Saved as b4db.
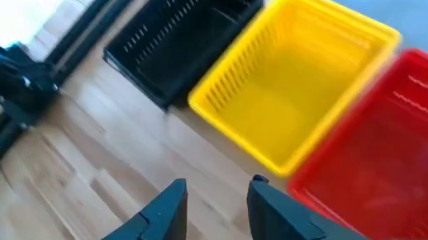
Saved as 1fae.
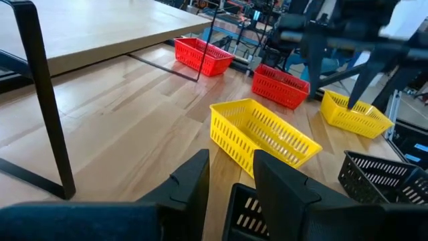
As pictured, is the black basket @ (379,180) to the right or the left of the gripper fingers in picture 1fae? Right.
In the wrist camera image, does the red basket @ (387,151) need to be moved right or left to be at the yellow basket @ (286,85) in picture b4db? Left.
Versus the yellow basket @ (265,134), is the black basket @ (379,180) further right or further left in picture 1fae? Right.
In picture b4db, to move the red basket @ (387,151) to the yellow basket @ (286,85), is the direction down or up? Up.
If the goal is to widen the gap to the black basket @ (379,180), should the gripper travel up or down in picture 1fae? Up.
